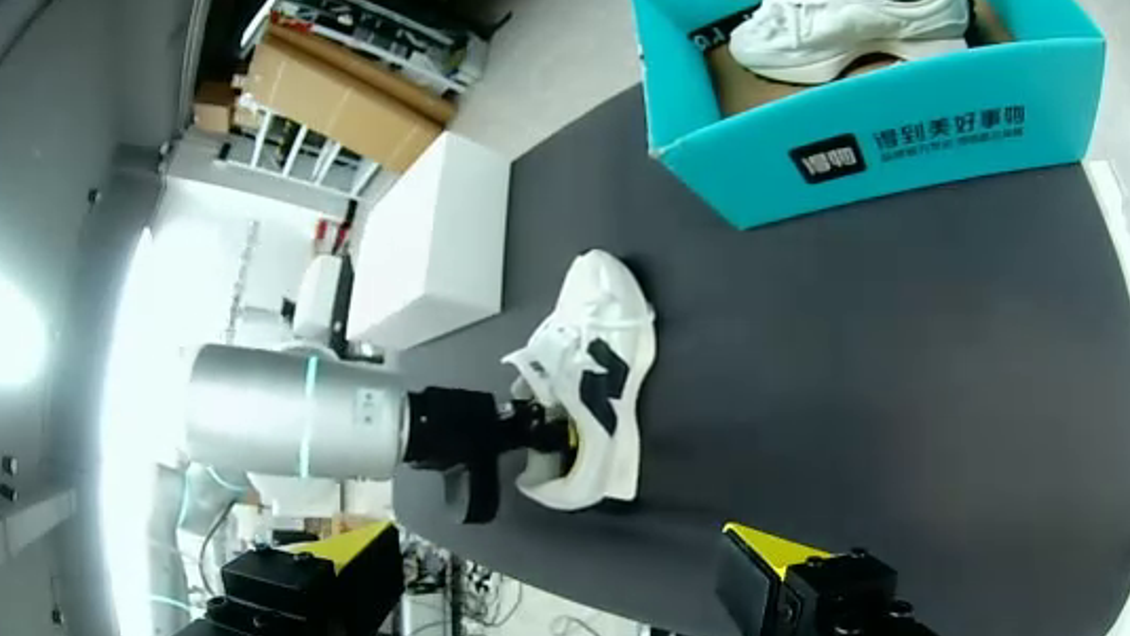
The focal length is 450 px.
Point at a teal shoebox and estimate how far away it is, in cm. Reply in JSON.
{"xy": [797, 172], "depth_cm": 30.1}
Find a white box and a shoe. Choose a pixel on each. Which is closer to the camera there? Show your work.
White box: at (429, 254), depth ≈ 62.1 cm
Shoe: at (586, 362), depth ≈ 45.1 cm
Depths: 45.1 < 62.1
Closer: shoe
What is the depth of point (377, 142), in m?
3.10
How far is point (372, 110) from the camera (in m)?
2.75
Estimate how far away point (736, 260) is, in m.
0.42
